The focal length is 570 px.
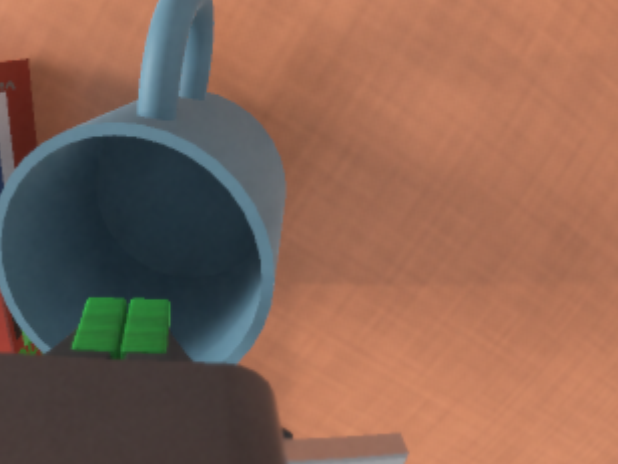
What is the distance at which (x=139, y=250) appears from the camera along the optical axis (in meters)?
0.21

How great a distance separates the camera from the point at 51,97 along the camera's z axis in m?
0.19

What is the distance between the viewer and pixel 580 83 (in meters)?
0.19

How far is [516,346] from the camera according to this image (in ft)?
0.75

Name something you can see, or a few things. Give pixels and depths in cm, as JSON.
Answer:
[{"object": "mug", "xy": [151, 203], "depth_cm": 20.2}]

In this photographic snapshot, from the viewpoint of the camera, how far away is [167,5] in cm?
12.4

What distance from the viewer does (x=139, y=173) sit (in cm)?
19.9

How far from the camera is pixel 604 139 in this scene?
0.20m

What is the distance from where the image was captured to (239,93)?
193mm
